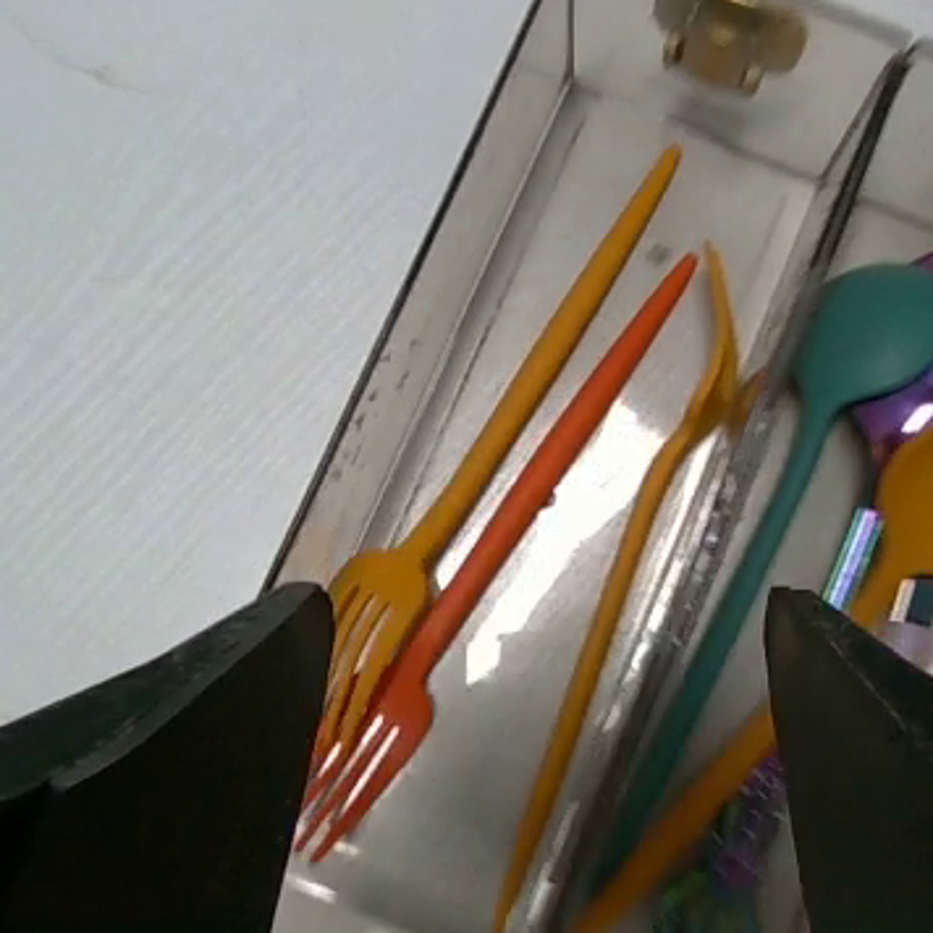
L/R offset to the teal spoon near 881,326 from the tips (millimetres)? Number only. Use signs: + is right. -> 77
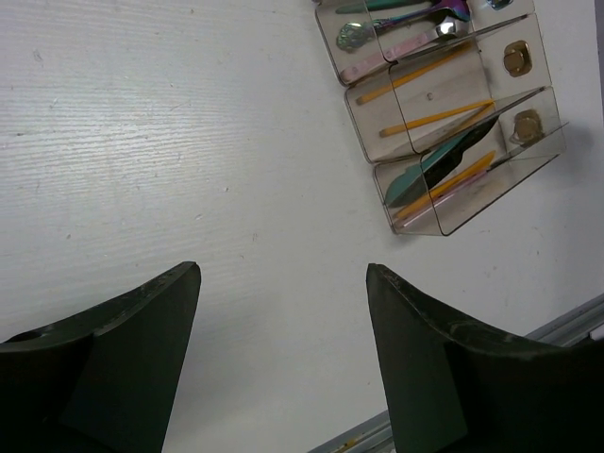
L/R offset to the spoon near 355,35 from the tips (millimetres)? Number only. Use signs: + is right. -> 54
